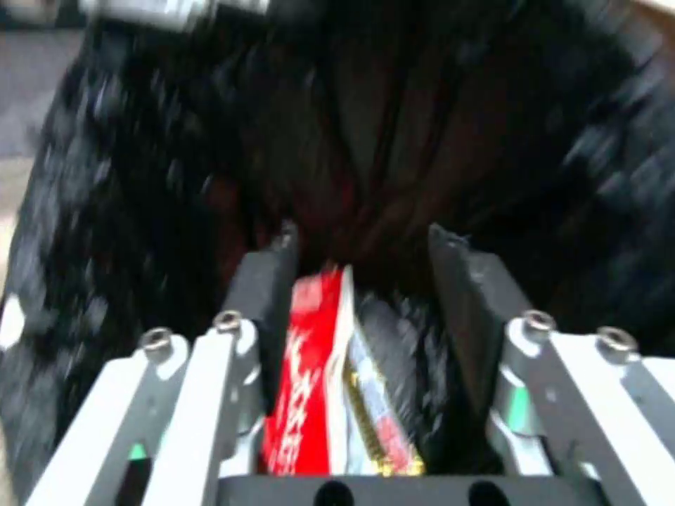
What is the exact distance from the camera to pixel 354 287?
35.0 cm
